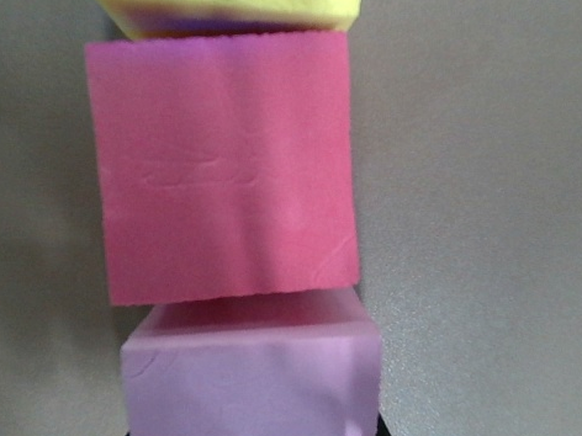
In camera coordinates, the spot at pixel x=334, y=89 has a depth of 111 millimetres.
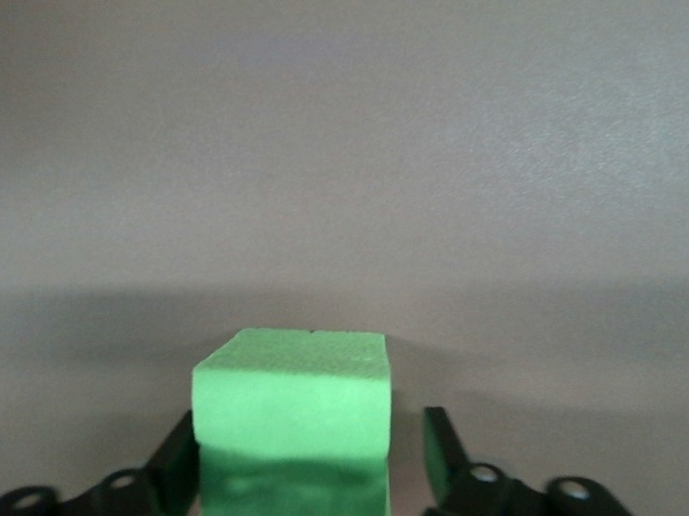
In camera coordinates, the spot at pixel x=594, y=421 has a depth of 181 millimetres.
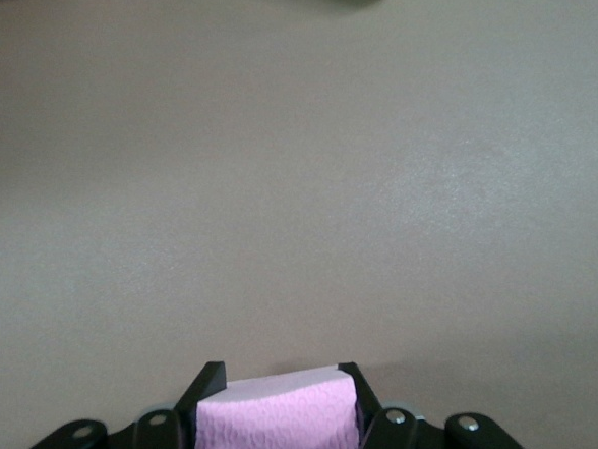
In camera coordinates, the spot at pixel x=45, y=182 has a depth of 220 millimetres.
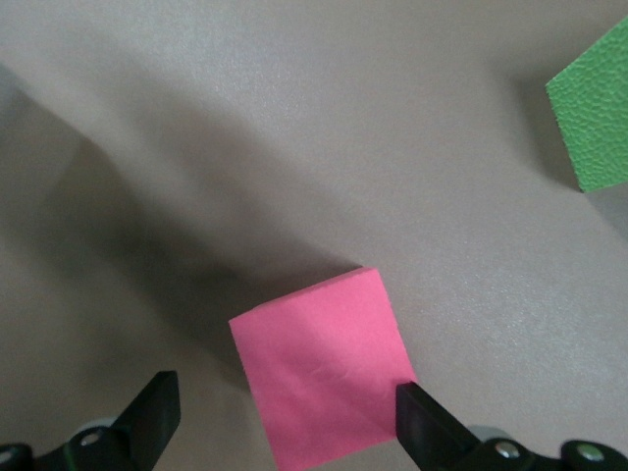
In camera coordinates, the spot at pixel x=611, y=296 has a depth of 188 millimetres.
